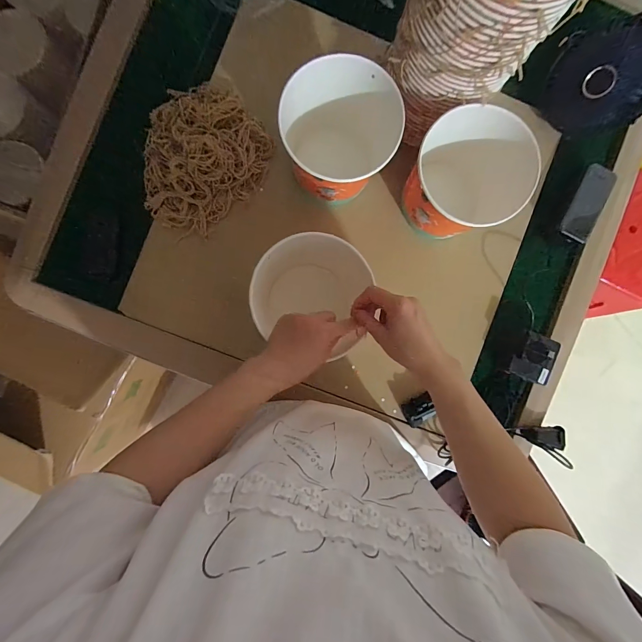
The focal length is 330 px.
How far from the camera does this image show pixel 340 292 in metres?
0.570

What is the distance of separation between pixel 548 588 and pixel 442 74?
54.0cm

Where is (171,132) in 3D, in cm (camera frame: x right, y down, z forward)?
(-22.7, -28.5, 49.4)

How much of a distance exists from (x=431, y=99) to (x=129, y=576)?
59.0 cm

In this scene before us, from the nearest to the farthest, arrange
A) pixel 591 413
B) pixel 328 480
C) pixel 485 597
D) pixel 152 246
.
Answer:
pixel 485 597 → pixel 328 480 → pixel 152 246 → pixel 591 413

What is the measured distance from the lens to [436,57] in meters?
0.394

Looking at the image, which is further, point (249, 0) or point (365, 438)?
point (249, 0)

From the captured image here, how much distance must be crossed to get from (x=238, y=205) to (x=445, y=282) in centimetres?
37.5

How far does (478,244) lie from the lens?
0.568 metres

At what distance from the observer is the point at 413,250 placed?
0.571 meters

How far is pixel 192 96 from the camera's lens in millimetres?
511

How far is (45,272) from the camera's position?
51.9cm

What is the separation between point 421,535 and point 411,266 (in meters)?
0.430

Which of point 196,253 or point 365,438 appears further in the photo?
point 196,253

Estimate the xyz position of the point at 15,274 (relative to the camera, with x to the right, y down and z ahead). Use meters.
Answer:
(-0.483, -0.073, 0.515)

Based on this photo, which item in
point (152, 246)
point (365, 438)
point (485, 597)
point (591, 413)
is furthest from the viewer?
point (591, 413)

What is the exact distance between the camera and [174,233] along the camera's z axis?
0.521 meters

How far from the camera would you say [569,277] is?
0.574 metres

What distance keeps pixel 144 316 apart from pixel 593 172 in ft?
2.516

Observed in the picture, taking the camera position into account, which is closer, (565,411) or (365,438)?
(365,438)

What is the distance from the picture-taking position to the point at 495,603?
20.9 centimetres

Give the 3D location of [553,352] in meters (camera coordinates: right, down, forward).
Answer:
(0.383, 0.051, 0.537)

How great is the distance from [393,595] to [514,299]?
19.66 inches
